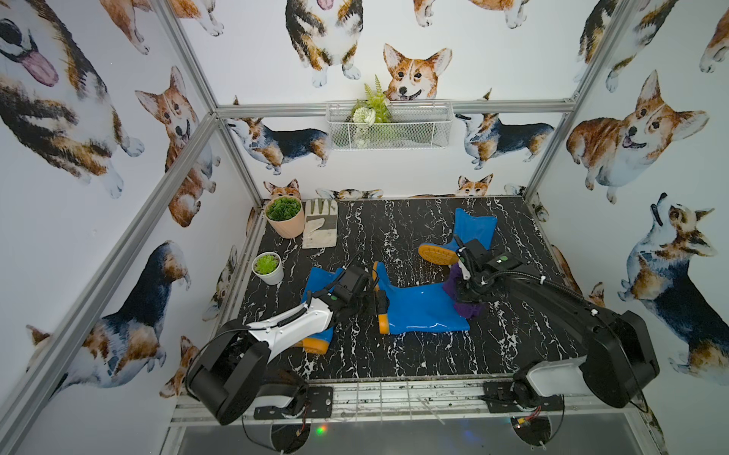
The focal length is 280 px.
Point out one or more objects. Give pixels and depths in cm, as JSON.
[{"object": "pink ribbed plant pot", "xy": [284, 214], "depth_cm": 104.3}, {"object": "small white plant pot", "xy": [267, 266], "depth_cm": 91.5}, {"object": "green moss in white pot", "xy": [265, 265], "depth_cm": 91.0}, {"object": "green plant in pink pot", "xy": [281, 209], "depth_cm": 104.2}, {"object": "fern with white flower", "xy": [371, 117], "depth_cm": 82.9}]
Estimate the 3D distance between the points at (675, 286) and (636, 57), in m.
0.597
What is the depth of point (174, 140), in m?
0.765
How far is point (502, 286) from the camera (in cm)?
59.5
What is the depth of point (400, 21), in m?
0.785
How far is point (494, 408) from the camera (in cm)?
73.4
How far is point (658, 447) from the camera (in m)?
0.694
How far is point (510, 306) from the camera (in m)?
0.929
